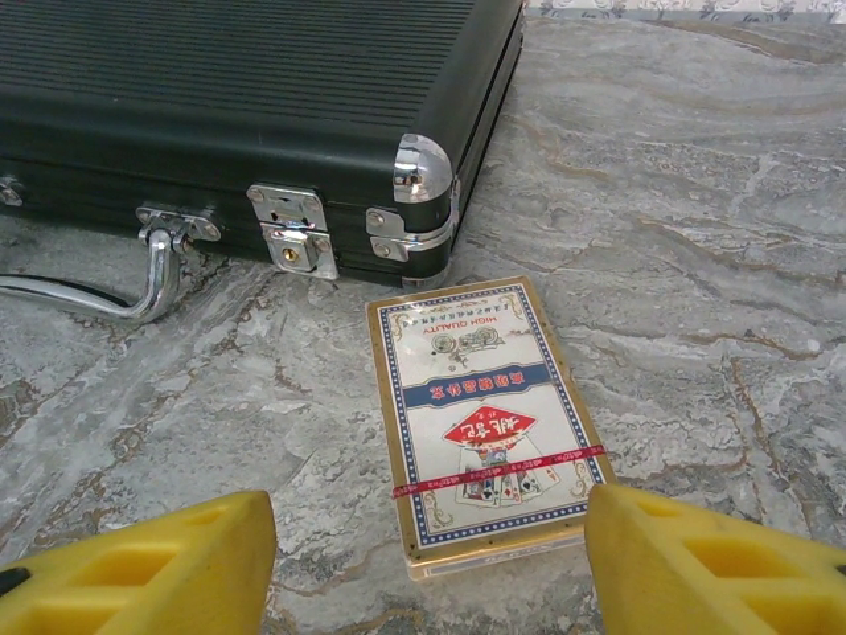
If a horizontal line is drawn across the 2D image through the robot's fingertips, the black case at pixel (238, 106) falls above it.
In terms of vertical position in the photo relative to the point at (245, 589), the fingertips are further up.
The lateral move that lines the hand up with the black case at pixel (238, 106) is 6.5 cm to the left.
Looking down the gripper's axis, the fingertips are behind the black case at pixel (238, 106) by 12.3 cm.
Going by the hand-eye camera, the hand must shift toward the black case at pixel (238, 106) up.
